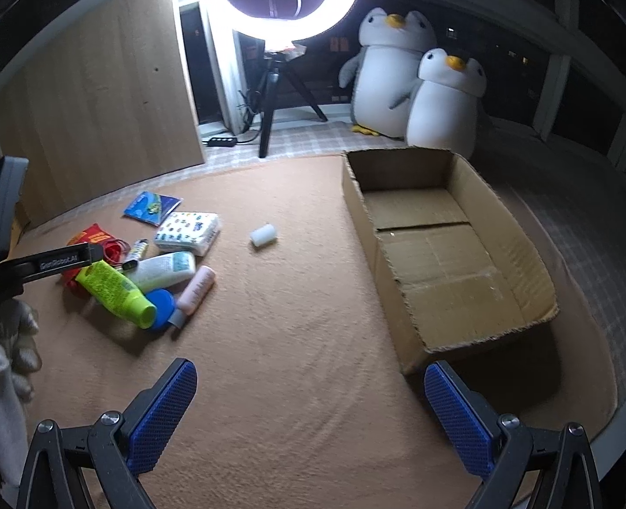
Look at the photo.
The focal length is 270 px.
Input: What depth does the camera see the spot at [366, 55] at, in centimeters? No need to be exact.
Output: Depth: 40 centimeters.
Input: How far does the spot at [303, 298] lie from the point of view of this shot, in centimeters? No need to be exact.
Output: The depth is 27 centimeters.
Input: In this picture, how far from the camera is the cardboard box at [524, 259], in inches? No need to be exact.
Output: It's 9 inches away.
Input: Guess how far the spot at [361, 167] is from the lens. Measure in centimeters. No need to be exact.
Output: I'd estimate 34 centimeters.
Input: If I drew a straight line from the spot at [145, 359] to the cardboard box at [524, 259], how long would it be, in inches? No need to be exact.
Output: I'd say 16 inches.
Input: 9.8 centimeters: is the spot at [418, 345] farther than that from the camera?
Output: yes
